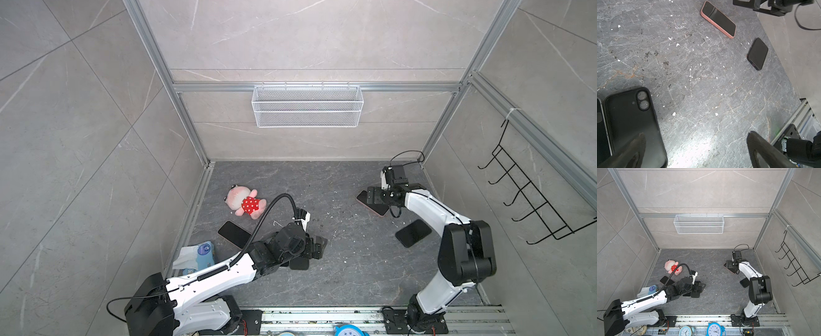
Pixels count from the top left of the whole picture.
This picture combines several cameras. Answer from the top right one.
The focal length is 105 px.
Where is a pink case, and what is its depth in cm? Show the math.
Position in the image: (731, 36)
Edges: (702, 6), (735, 33)
Apparent size = √((735 - 702)² + (33 - 6)²) = 43 px
Real size ≈ 15.1 cm
Distance from the camera = focal length × real size / apparent size = 105 × 15.1 / 43 = 36.9 cm
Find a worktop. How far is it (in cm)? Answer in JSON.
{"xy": [693, 72], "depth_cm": 28.2}
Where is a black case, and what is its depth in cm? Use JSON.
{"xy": [635, 130], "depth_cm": 19.1}
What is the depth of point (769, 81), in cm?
42.4
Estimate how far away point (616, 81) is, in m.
0.202
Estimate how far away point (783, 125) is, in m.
0.381
